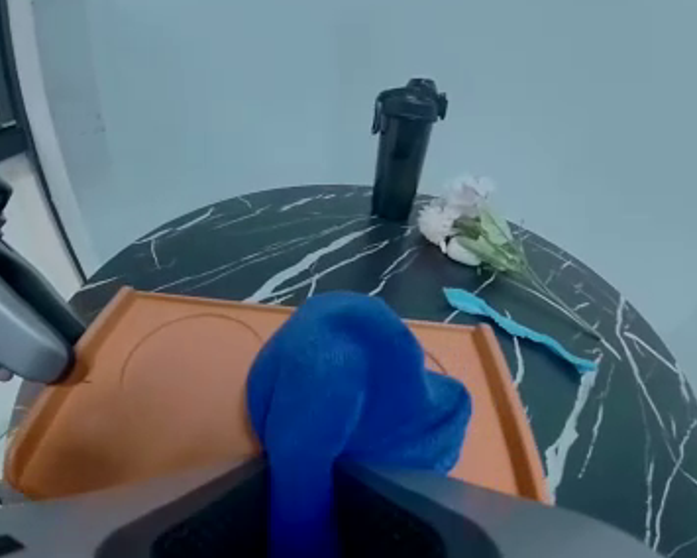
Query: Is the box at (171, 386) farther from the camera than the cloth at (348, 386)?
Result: yep
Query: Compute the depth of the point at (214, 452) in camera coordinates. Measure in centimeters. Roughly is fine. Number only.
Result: 11
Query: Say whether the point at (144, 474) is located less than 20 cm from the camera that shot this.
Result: yep
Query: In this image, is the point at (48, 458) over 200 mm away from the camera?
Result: nope
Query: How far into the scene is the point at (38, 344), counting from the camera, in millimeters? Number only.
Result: 92
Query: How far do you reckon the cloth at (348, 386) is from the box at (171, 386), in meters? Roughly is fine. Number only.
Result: 0.10
